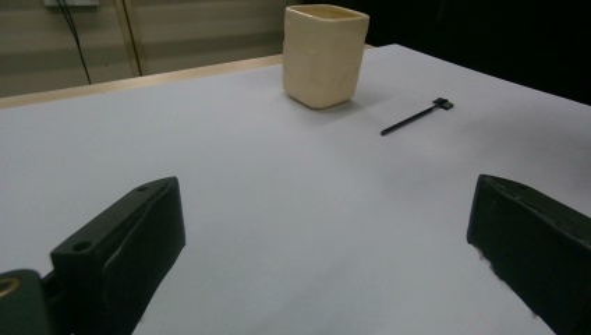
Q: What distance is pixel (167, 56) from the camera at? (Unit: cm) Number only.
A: 144.7
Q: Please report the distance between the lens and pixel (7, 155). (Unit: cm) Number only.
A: 27.4
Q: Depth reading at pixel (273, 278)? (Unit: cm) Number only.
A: 19.6
